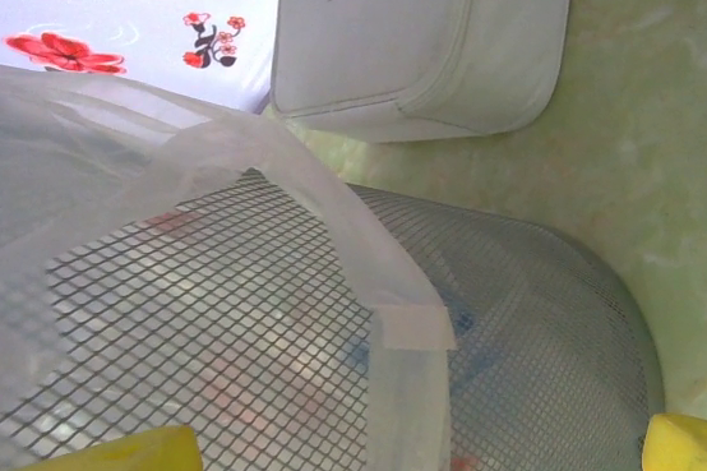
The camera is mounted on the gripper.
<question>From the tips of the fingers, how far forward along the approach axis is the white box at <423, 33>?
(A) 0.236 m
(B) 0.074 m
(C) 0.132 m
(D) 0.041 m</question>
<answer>(A) 0.236 m</answer>
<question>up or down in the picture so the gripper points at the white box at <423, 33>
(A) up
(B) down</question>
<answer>(A) up</answer>
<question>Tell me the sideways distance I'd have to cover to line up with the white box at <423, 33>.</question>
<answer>0.004 m right</answer>
